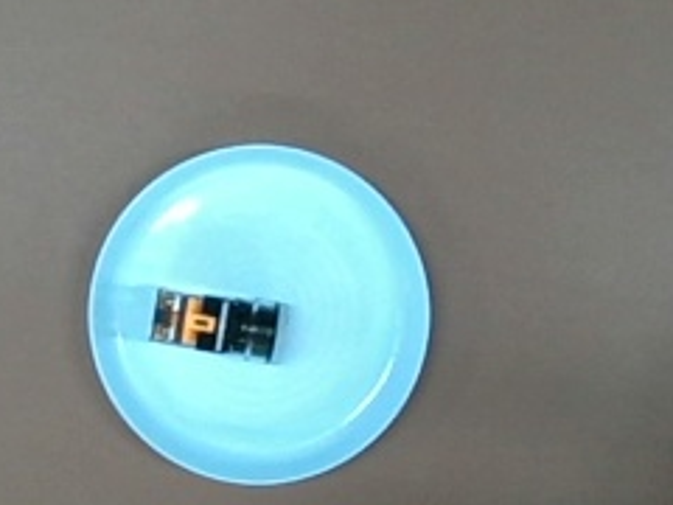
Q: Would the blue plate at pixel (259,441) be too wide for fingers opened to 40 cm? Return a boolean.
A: false
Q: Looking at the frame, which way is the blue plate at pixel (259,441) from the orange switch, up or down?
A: down
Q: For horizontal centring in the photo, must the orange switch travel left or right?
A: right
